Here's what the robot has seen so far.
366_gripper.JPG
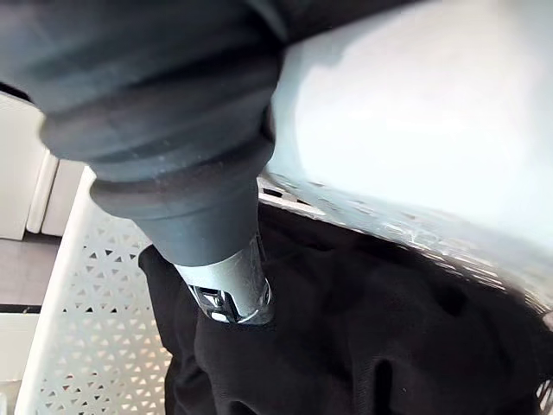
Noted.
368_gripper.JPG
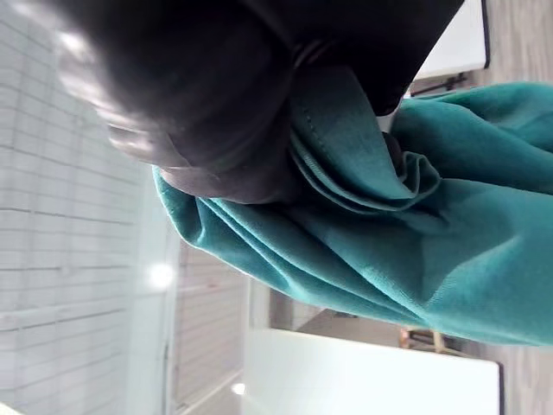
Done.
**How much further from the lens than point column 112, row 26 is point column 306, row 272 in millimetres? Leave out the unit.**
44

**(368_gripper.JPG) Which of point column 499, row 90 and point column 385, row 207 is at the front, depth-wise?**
point column 385, row 207

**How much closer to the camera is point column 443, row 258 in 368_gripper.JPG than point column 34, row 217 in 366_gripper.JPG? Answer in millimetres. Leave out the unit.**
315

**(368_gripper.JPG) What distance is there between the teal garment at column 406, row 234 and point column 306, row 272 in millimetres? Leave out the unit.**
32

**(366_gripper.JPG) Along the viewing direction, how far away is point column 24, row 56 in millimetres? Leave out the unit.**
42

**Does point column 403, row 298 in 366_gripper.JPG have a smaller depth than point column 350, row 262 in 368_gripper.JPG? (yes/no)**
no

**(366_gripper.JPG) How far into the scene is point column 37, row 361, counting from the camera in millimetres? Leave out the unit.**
158

